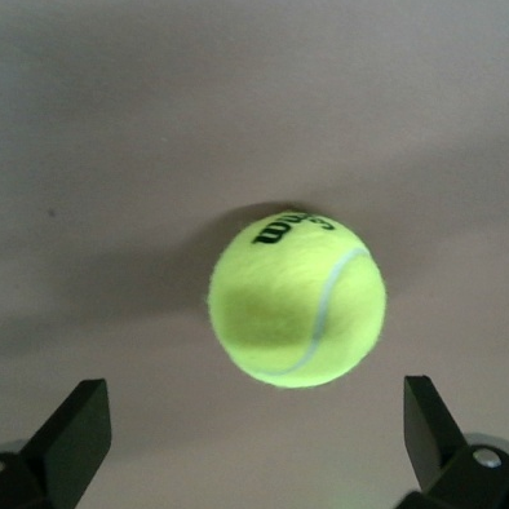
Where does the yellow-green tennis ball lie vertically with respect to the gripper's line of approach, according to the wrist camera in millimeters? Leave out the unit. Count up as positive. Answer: 25
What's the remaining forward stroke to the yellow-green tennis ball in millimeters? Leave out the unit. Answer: 13
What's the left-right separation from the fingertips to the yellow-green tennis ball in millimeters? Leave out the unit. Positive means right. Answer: 13
